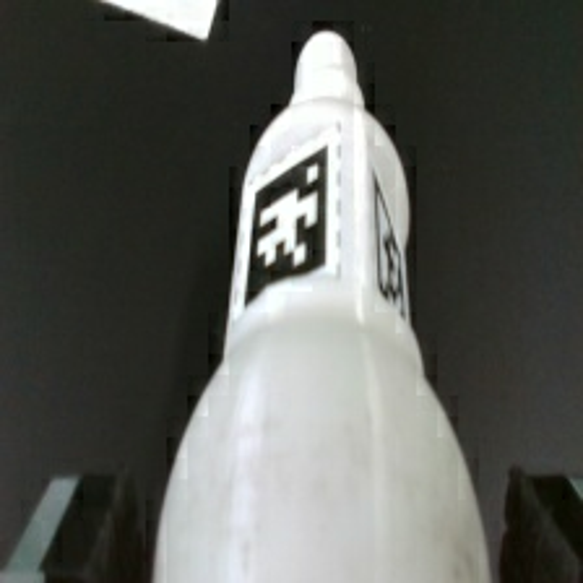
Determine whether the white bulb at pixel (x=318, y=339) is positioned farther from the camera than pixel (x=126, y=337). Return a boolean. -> False
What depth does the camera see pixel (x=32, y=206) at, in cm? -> 13.6 cm
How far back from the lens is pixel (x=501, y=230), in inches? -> 5.7 in
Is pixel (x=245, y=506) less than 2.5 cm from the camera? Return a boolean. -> False
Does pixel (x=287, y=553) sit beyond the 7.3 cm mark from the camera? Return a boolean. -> False
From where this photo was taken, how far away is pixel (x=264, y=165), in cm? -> 10.2 cm
